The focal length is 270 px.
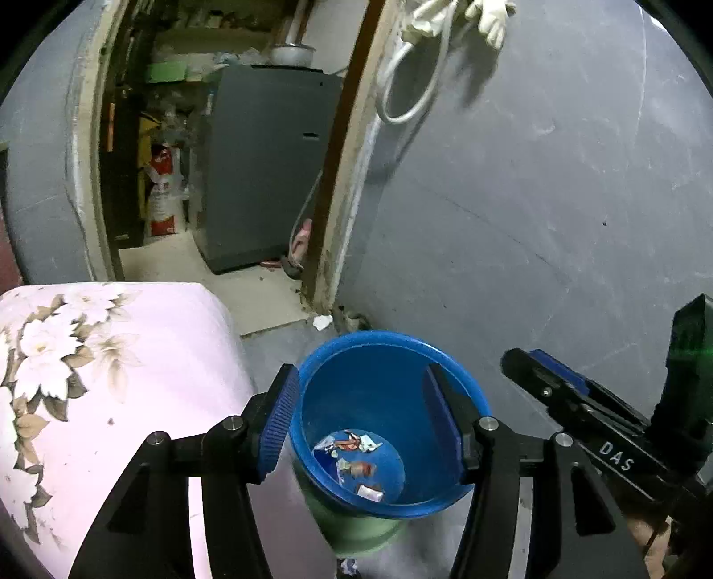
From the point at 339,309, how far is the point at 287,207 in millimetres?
481

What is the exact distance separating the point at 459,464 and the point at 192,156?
1.419m

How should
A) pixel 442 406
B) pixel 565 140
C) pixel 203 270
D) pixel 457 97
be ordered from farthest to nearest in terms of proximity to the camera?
1. pixel 203 270
2. pixel 457 97
3. pixel 565 140
4. pixel 442 406

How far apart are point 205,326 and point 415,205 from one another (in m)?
0.660

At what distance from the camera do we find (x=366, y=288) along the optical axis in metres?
0.992

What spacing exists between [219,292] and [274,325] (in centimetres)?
29.0

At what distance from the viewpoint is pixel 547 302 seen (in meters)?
0.494

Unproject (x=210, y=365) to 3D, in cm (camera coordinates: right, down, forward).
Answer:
(-12.2, 5.5, 19.9)

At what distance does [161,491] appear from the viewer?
0.044 meters

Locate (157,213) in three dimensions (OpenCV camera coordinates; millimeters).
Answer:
(-1065, -462, 1118)

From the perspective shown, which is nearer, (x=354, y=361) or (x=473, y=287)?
(x=354, y=361)

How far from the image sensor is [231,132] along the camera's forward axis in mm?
735

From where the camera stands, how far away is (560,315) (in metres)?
0.470

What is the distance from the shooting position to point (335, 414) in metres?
0.493

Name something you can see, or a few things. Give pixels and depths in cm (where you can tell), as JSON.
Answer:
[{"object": "floral pink cover", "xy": [111, 378]}, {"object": "grey appliance", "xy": [267, 169], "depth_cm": 92.0}, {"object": "blue bin", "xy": [379, 338], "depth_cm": 40.8}, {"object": "grey wall", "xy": [534, 200], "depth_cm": 46.7}]

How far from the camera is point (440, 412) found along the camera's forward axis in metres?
0.093

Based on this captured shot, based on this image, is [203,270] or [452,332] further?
[203,270]

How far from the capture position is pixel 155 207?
109.4 centimetres
